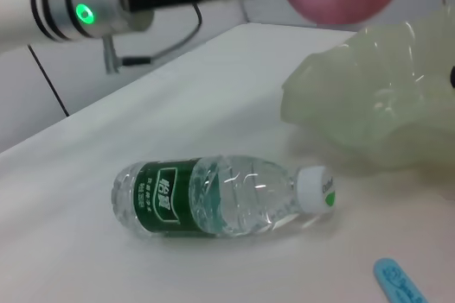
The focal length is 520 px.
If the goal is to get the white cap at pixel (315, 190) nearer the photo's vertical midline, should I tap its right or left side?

Right

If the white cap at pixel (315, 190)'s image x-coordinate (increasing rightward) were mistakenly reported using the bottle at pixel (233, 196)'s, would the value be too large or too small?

Too small

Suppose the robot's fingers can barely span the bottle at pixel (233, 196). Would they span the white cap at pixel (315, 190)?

Yes

